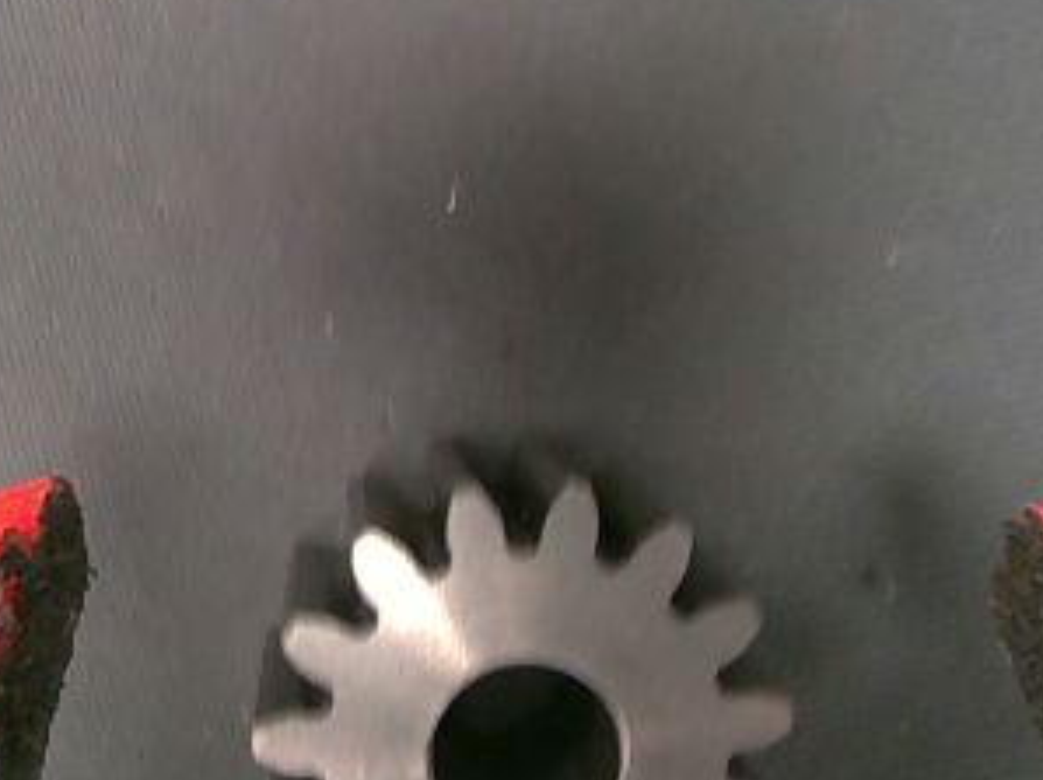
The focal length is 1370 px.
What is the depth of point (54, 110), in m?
0.126
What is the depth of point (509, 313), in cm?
12.9
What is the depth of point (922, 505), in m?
0.132
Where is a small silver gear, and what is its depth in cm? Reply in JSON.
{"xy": [547, 610], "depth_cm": 10.4}
